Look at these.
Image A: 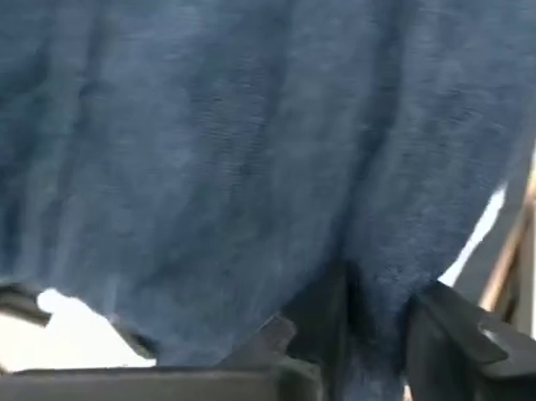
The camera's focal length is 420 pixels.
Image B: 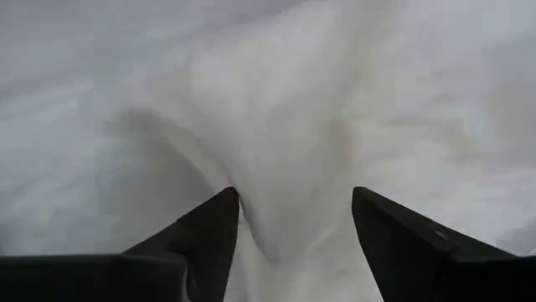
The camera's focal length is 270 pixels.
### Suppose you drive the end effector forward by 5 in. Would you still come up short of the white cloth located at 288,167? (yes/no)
No

